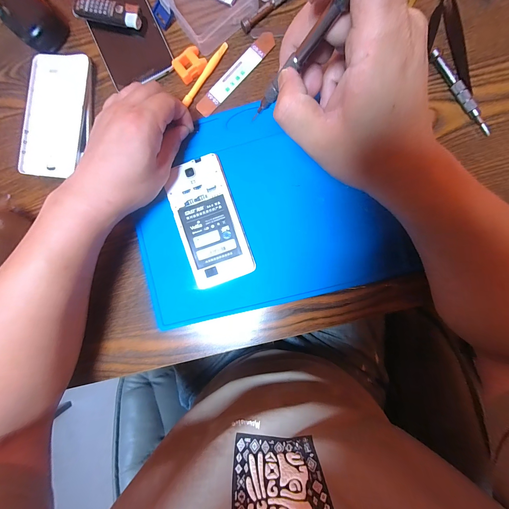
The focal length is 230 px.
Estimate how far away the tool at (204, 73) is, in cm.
27.2
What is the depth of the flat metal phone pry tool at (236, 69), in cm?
27.1
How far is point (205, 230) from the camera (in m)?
0.26
